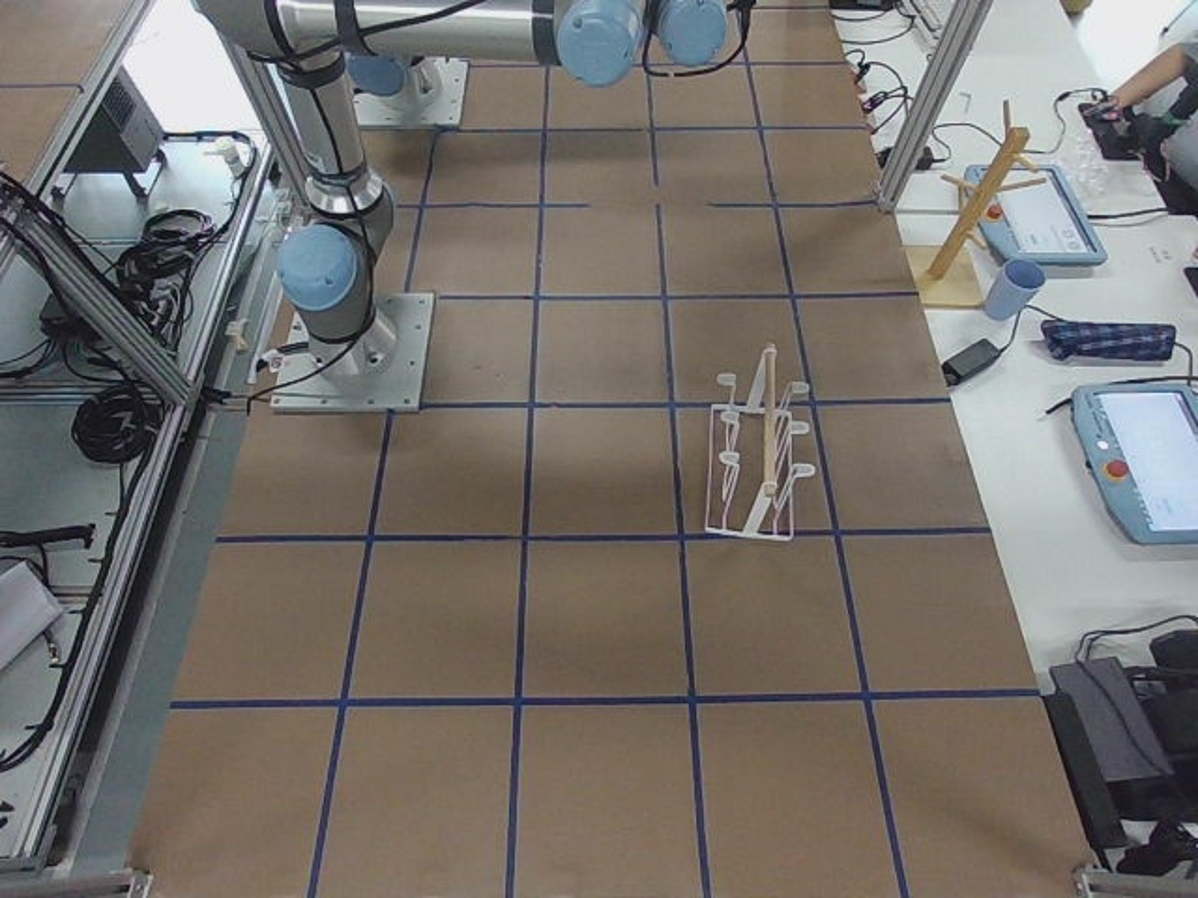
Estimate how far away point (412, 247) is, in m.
1.359
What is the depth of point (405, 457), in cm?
113.4
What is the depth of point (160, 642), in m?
1.777
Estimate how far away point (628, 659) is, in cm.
97.1
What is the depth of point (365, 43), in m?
0.693
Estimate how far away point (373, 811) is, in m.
0.883
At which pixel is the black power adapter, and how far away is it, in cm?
(983, 352), 130.1 cm
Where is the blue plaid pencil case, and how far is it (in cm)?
(1066, 339), 130.2 cm
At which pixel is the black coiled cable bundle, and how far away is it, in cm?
(111, 425), 198.8 cm
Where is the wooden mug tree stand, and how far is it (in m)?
(951, 270), 1.397 m
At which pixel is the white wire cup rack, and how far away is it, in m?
(747, 477), 1.105 m
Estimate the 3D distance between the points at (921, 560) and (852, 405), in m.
0.284
